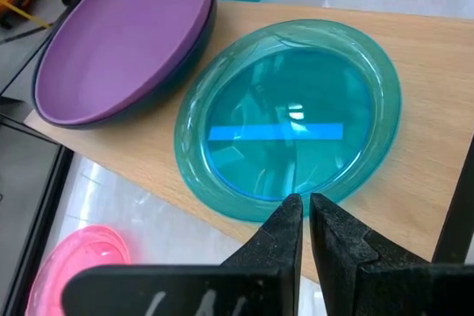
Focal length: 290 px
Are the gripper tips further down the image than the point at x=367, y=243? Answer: no
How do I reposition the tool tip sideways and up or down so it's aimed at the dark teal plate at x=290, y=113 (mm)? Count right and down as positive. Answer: (-3, -19)
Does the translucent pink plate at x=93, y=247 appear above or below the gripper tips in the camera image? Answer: below
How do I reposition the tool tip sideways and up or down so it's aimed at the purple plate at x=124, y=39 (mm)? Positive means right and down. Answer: (-168, -73)
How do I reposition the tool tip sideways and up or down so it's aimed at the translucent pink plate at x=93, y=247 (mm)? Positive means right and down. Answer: (-271, 191)
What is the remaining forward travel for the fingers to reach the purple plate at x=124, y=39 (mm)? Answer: 211
